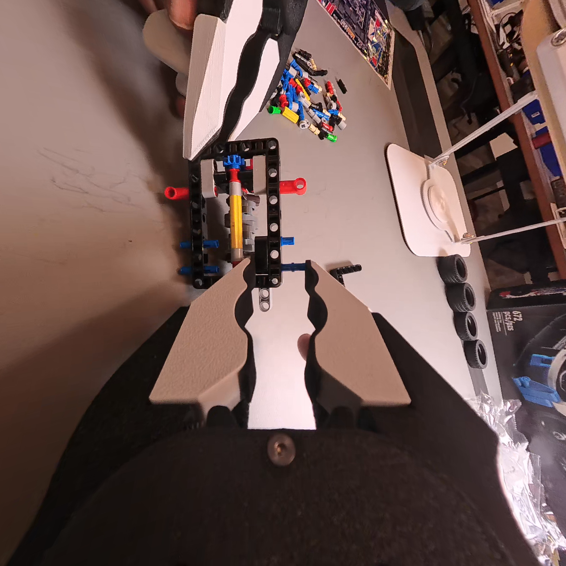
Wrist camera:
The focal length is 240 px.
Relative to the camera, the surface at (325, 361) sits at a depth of 73 millimeters.
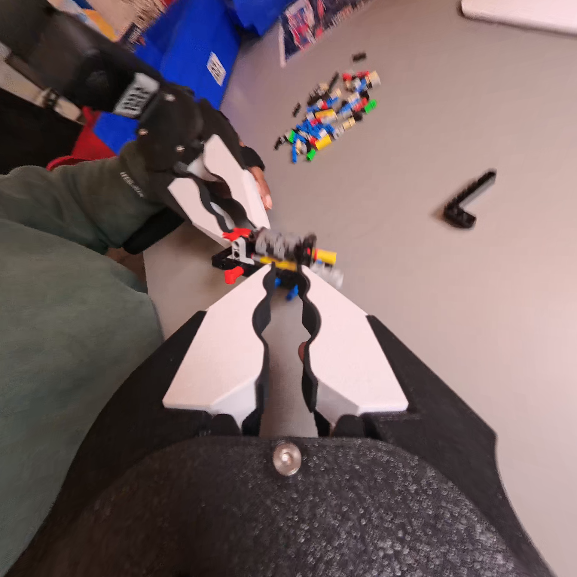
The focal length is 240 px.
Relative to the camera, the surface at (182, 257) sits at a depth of 341 millimeters.
